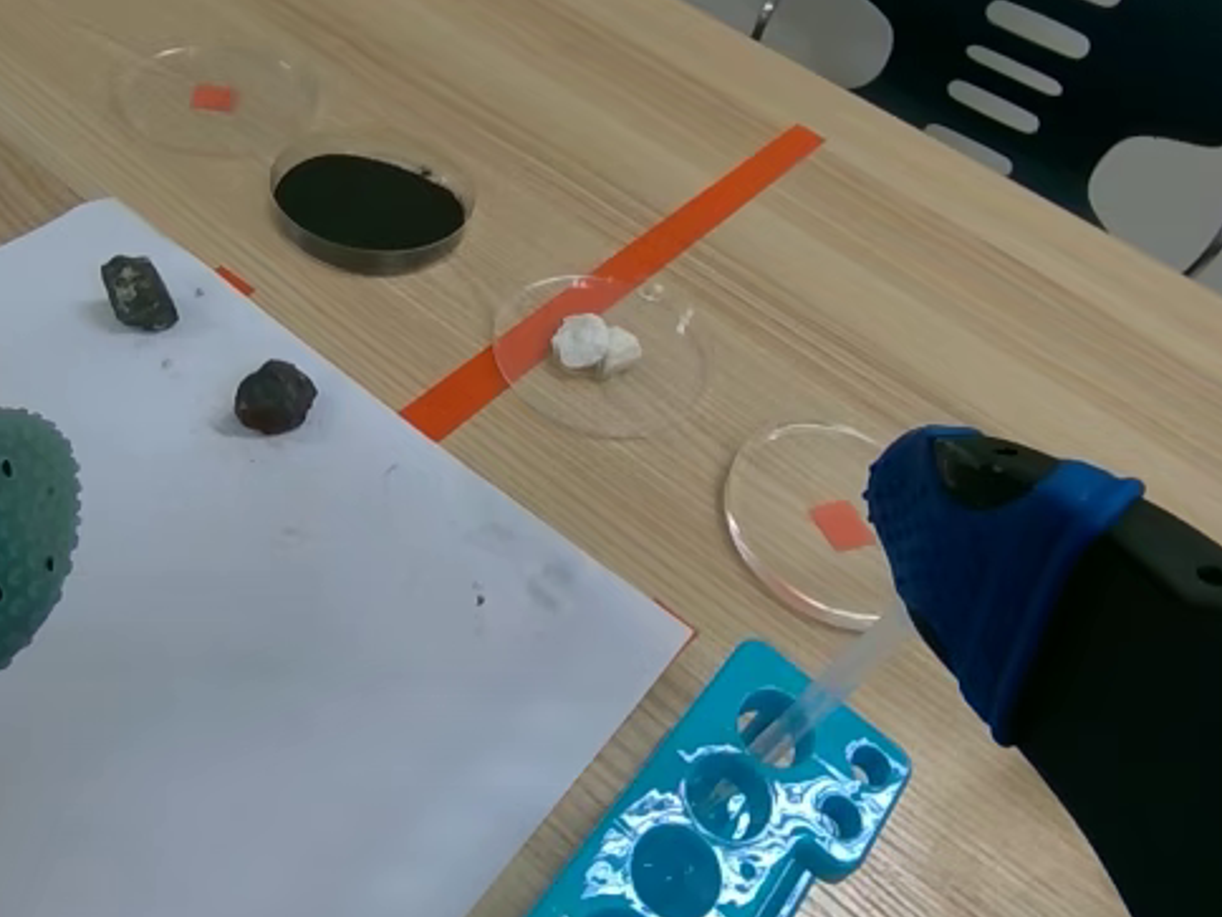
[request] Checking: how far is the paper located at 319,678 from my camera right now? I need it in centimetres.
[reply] About 29.2 centimetres.
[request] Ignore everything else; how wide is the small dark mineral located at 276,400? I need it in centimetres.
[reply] About 2.5 centimetres.
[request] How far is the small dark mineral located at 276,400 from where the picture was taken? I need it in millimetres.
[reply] About 336 millimetres.
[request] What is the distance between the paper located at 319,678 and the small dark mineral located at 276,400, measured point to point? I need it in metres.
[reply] About 0.098 metres.
